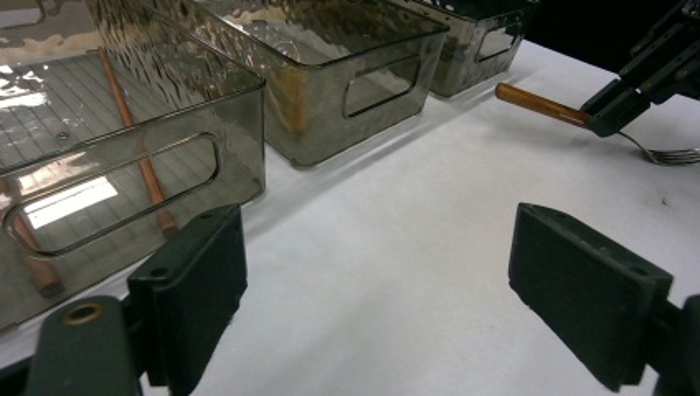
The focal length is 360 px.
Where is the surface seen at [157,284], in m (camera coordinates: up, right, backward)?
(-0.015, -0.033, -0.061)

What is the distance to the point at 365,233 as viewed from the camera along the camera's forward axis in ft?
0.721

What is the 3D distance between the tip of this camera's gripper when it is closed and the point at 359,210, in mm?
120

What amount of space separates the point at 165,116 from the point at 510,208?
0.222 meters

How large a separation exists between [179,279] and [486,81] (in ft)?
1.360

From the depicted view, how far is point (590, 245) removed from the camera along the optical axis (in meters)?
0.075

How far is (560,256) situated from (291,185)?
0.605ft

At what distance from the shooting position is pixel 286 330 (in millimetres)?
169

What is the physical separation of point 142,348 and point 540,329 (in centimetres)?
19.0

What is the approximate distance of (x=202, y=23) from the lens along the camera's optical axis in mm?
255

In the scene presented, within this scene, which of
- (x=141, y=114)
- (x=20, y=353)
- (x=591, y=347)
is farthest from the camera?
(x=141, y=114)

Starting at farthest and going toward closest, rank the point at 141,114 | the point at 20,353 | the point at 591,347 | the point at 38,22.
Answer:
1. the point at 38,22
2. the point at 141,114
3. the point at 20,353
4. the point at 591,347

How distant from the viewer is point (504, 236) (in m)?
0.233

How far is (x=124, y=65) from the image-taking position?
0.315 m

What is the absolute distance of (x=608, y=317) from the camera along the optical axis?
7.0 centimetres

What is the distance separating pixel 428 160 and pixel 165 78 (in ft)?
0.684

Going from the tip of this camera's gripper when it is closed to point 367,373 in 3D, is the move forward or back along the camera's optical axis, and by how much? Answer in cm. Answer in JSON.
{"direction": "forward", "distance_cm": 4.6}

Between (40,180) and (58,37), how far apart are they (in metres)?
0.275

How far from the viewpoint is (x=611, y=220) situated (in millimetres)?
258

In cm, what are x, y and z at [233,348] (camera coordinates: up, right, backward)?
(-6.7, -5.2, -16.0)

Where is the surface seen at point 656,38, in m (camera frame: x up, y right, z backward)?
(0.133, 0.254, -0.295)

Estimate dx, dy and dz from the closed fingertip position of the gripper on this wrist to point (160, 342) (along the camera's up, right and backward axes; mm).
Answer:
(-18, -43, 50)

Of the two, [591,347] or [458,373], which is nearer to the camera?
[591,347]

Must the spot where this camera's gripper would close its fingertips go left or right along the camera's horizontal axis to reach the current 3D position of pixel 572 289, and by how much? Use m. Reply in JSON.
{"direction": "right", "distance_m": 0.039}

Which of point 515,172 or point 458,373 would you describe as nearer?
point 458,373

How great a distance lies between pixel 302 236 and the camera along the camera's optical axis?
0.211 m

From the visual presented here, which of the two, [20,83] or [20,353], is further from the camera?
[20,83]
